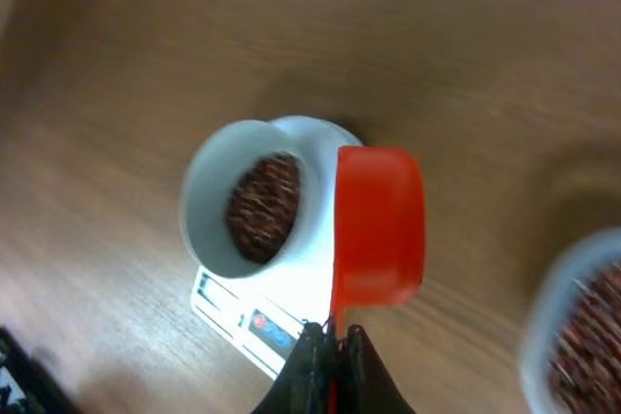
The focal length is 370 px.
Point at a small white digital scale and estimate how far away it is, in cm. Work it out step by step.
Position in the image: (255, 306)
Endpoints: (238, 348), (282, 118)
Span in pixels = √((282 - 238)² + (348 - 118)²) = 234 px
Actual span ≈ 21.6 cm
Distance from the camera = focal length × actual span / span in pixels = 370 × 21.6 / 234 = 34.2 cm
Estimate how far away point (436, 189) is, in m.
0.30
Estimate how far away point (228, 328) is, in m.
0.35
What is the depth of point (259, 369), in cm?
35.1
